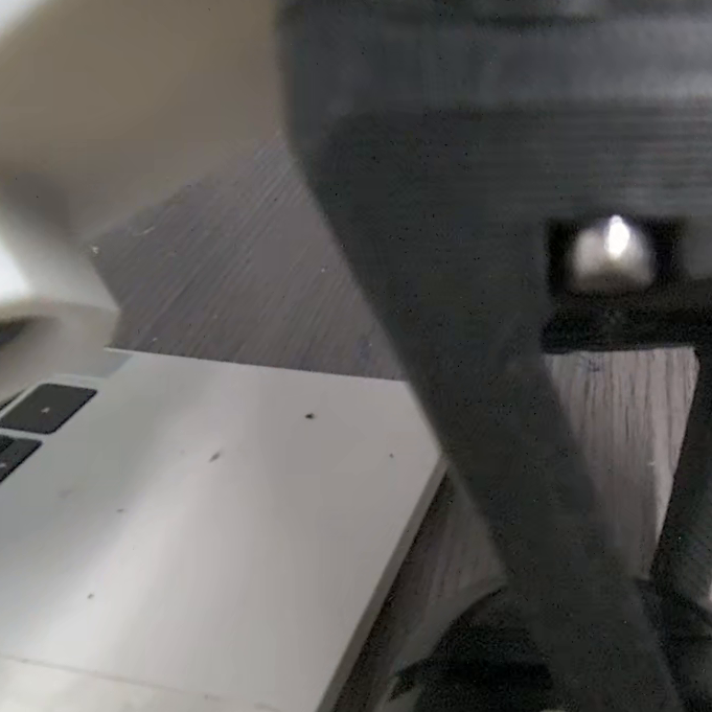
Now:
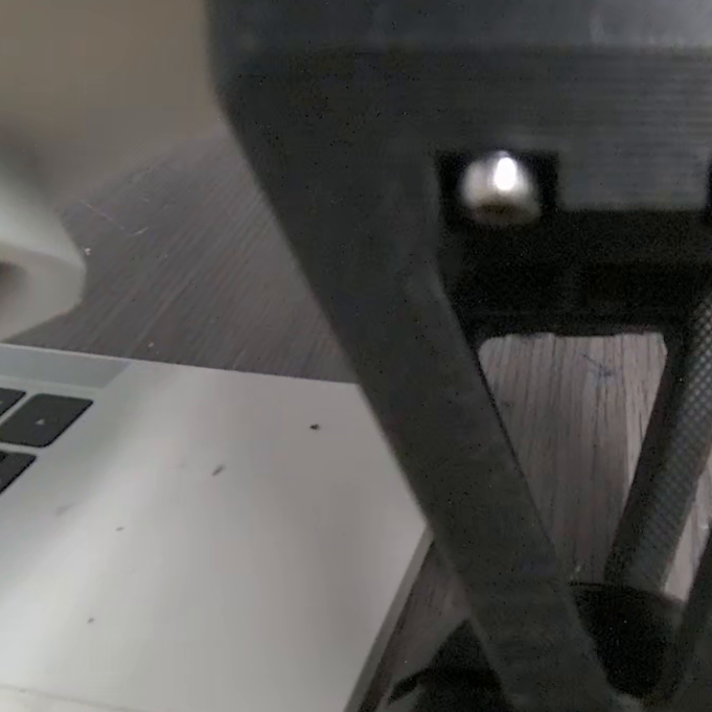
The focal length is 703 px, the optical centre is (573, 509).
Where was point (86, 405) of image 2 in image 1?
[90, 394]
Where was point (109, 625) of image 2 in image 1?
[108, 601]
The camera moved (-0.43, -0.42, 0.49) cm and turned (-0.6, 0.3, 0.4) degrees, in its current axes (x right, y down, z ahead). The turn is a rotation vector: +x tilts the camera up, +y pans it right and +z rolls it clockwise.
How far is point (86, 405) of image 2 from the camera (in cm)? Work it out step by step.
In image 1: (90, 394)
Lens distortion: small, but non-square pixels can throw off triangulation
Depth: about 17.2 cm
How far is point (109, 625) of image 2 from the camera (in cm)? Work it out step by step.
In image 1: (108, 601)
Lens distortion: small
Corrected for the turn = (108, 601) rotated by (0.6, -0.3, -0.4) degrees = (104, 597)
Shift in y = 597 - 625 = -28 px
Pixels from centre = 597 - 509 = 88 px
Depth = (focal length * move down - pixels from centre * move ahead) / shift = (703 * (-0.42) - 88 * 0.49) / (-28) = (-295.26 - 43.12) / (-28) = -338.38 / (-28) = 12.1 cm
